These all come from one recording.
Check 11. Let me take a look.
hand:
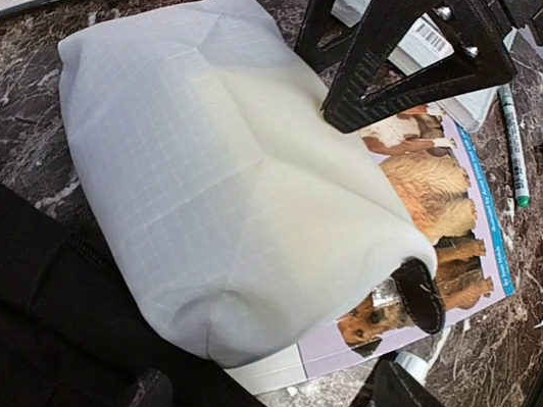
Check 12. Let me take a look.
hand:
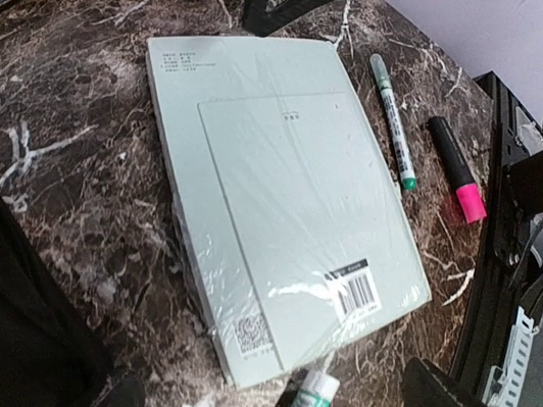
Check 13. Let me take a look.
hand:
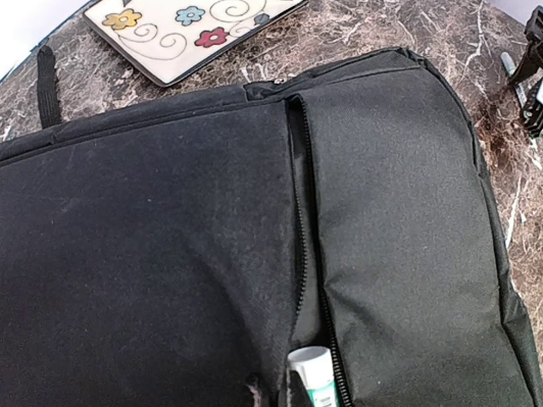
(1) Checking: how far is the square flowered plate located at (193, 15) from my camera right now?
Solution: Around 361 millimetres.
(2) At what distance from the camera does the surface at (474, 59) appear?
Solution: Around 365 millimetres.
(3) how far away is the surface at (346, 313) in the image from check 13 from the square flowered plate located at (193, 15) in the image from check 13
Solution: Around 364 millimetres.
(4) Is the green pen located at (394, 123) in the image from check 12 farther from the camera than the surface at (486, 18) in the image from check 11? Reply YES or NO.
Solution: YES.
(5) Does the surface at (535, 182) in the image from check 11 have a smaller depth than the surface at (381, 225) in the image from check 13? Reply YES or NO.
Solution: NO.
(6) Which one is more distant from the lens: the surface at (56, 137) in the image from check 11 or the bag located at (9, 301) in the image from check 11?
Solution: The surface at (56, 137) in the image from check 11.
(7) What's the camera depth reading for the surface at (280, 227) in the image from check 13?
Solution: Around 152 millimetres.
